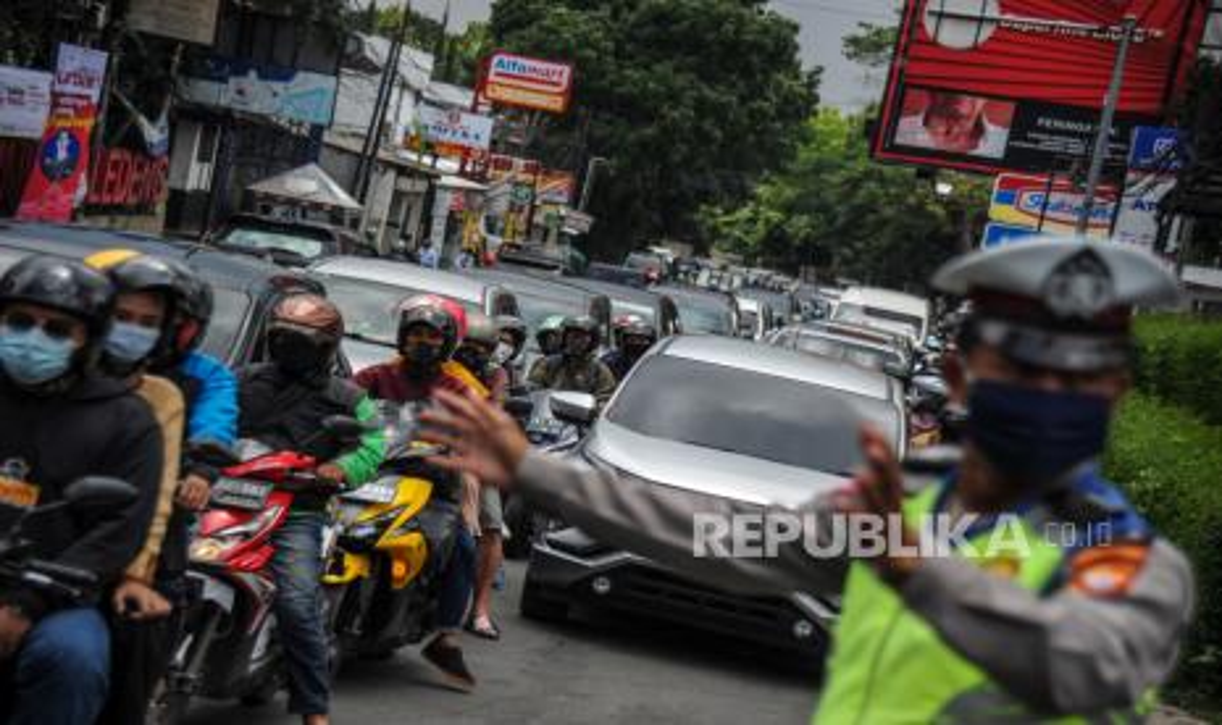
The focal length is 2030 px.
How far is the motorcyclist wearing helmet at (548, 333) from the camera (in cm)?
1491.4
